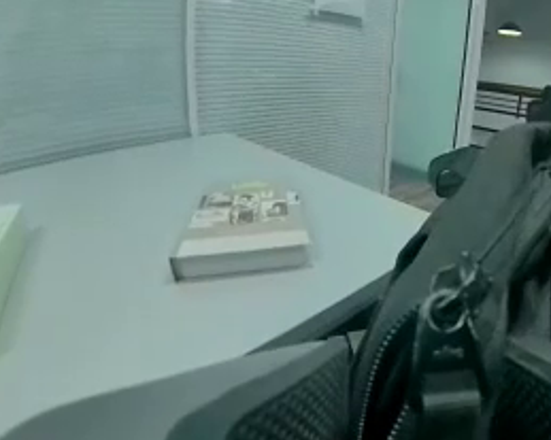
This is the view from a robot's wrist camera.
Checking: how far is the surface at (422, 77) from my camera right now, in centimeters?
180.2 cm
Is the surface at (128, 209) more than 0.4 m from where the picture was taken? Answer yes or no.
yes
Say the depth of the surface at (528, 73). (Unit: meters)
3.846 m
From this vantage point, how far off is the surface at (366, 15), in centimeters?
136.1 cm
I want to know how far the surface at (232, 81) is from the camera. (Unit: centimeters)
121.4 cm
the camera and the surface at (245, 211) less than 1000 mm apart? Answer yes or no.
yes
